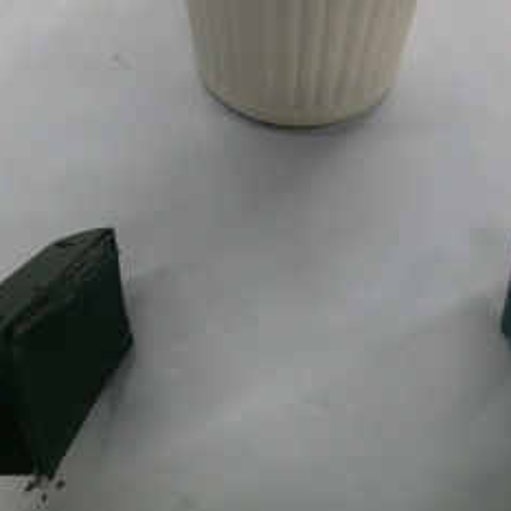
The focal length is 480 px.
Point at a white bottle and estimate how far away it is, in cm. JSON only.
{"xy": [299, 58], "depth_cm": 10.5}
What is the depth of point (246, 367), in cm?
9.9
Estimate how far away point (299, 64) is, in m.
0.106
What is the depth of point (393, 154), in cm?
12.2
